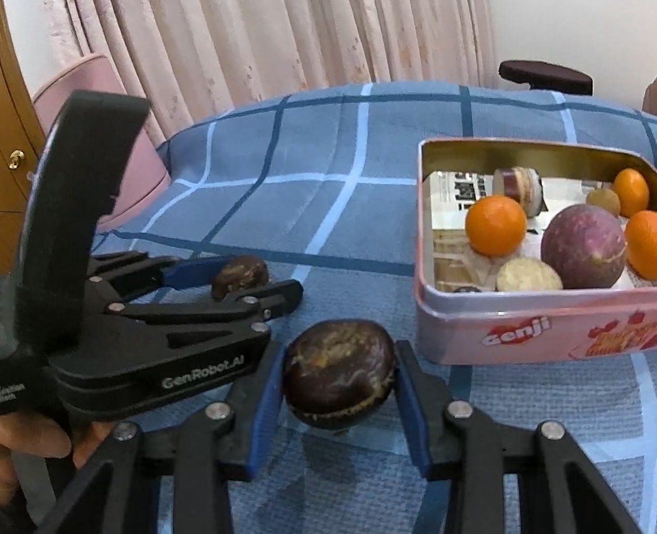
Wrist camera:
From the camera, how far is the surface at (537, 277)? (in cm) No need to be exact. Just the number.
12

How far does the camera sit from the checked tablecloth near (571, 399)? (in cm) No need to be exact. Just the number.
10

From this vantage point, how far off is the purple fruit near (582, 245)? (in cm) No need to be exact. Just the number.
11

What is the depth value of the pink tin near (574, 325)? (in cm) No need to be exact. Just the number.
10

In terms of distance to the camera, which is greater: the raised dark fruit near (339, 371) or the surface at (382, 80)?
surface at (382, 80)

